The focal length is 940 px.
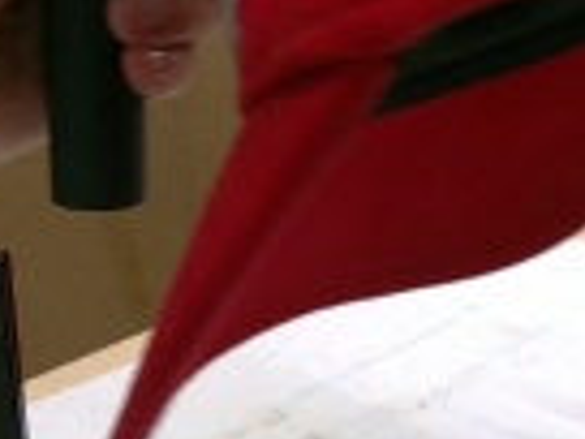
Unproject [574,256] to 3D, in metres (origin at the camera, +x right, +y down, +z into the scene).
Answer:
(0.178, 0.024, 0.599)

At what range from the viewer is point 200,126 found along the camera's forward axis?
2.118 m

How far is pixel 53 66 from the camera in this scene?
21.8 centimetres

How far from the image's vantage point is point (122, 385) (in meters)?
0.548

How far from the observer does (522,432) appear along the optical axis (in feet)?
1.338

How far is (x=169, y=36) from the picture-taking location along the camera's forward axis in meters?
0.216

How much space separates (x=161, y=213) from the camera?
2.102 m

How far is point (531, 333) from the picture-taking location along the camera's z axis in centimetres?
50.2

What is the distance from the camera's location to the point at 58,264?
2022 millimetres

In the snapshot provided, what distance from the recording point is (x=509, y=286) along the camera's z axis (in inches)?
22.62
